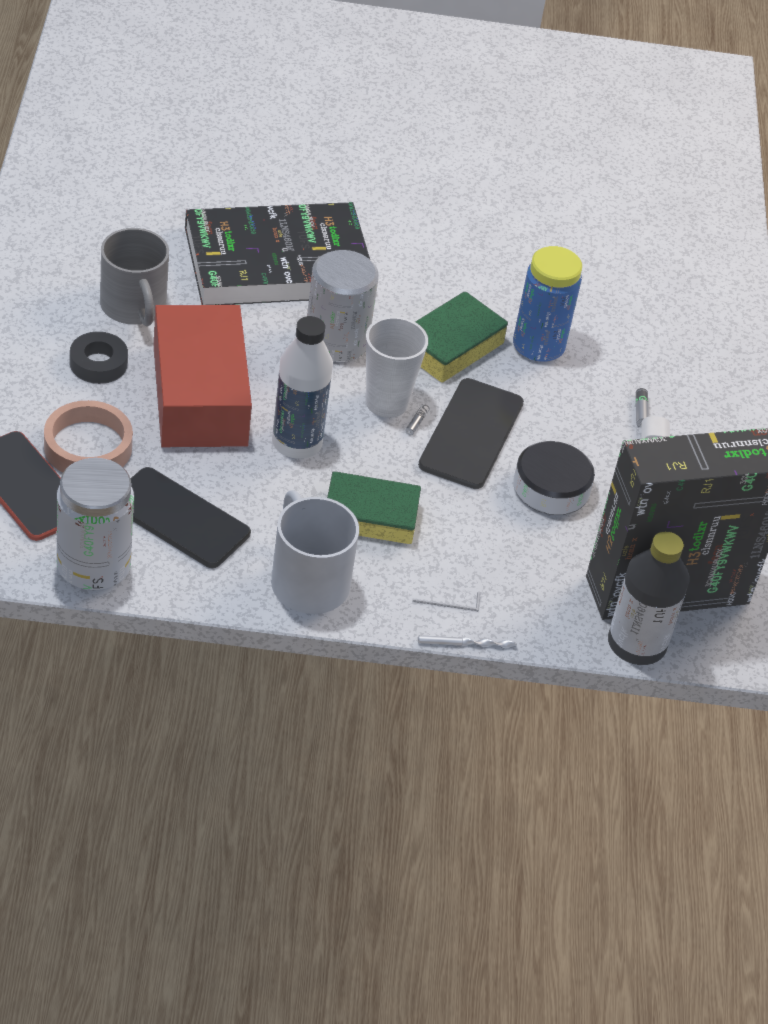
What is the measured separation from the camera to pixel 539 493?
2346 millimetres

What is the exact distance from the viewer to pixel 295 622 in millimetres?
2226

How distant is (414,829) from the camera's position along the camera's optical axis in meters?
3.02

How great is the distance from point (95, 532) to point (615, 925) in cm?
113.1

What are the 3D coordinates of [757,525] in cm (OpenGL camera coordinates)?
(37.6, -1.4, -221.4)

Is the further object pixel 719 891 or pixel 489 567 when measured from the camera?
pixel 719 891

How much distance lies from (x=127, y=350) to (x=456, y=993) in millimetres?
982

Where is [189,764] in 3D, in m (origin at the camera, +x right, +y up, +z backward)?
(-0.270, -0.351, -3.053)

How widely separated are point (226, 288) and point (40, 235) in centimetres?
24.2

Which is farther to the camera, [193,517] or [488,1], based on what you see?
[488,1]

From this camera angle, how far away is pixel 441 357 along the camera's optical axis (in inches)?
97.14

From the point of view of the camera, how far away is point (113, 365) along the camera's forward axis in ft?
7.94

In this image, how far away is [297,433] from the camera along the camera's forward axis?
92.69 inches

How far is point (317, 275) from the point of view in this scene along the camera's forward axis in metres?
2.42

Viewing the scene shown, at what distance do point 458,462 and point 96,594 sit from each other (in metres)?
0.43

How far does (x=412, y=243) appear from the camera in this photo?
104.24 inches

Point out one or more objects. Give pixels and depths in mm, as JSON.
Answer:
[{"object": "phone", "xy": [185, 519], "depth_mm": 2293}, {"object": "can", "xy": [344, 301], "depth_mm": 2420}]

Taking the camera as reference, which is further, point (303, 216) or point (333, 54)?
point (333, 54)
